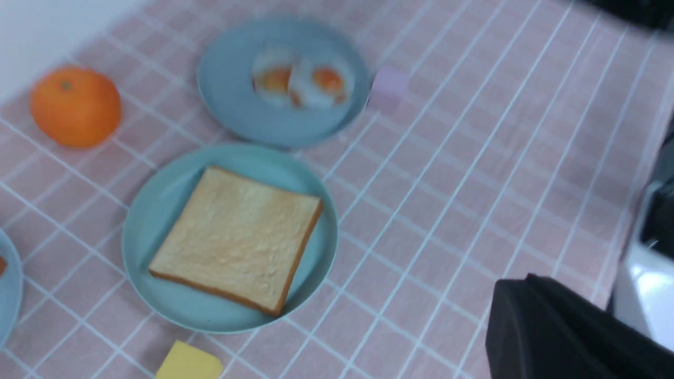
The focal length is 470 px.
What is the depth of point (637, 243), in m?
0.500
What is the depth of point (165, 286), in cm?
41.6
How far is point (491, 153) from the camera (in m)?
0.544
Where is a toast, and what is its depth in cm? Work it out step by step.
Pixel: (230, 251)
Edge pixels: (178, 218), (300, 258)
Size in pixels = √((300 − 178)² + (258 − 218)²) = 128 px
Physical size ≈ 11.4 cm
Distance = focal length × physical size / size in pixels = 470 × 11.4 / 128 = 41.9 cm
